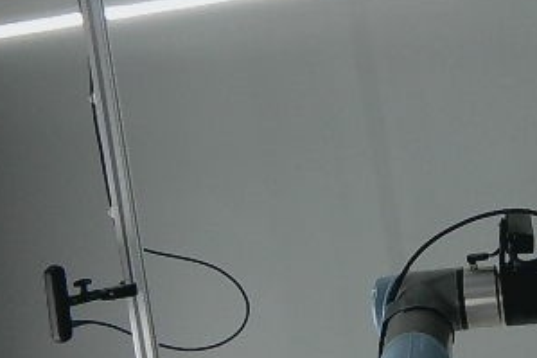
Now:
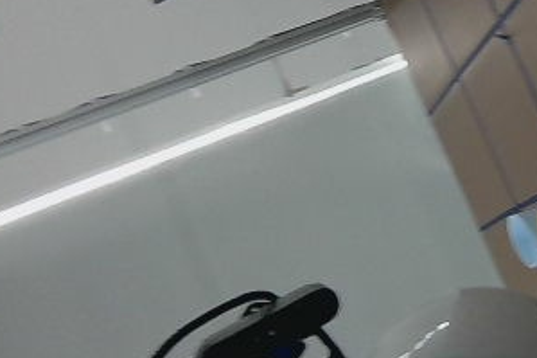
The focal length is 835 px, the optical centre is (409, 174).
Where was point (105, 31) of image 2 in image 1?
out of view
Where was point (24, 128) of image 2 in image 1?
out of view
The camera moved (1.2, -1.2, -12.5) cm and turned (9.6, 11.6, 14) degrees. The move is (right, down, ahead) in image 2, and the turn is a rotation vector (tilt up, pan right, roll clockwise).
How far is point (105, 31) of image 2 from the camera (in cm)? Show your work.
Same point in image 1: out of view, so can't triangulate
Estimated depth ~ 268.8 cm
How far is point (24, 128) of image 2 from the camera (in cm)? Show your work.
Same point in image 1: out of view, so can't triangulate
Estimated depth ~ 146.5 cm
